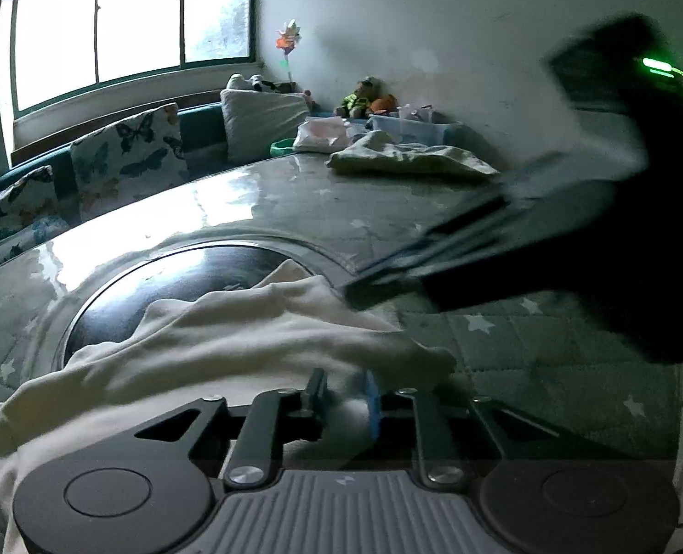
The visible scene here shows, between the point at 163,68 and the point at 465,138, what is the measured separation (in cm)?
223.1

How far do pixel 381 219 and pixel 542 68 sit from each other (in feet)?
4.96

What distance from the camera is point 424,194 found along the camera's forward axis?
0.47 meters

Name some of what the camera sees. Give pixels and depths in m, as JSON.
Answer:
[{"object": "dark round inset", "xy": [197, 270], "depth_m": 0.301}, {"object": "counter", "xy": [551, 338], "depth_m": 0.224}]

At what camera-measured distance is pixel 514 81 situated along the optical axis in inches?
51.70

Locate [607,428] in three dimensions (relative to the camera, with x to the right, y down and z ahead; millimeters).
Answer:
(172, 96, 153)

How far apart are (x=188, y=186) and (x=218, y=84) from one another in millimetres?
2362

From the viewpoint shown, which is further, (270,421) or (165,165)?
(165,165)

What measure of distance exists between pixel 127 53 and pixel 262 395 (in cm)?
282.8

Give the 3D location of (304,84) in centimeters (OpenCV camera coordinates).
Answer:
(-27.3, -143.0, 224.0)

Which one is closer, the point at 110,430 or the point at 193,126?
the point at 110,430

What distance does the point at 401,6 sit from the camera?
149.6cm

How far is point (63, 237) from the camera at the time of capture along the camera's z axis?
377 mm

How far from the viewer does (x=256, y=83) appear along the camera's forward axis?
1873 mm

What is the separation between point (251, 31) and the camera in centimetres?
231.8

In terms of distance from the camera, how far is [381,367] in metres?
0.17

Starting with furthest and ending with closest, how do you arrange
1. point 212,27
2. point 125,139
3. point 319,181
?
1. point 212,27
2. point 125,139
3. point 319,181

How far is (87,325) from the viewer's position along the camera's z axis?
0.755 ft
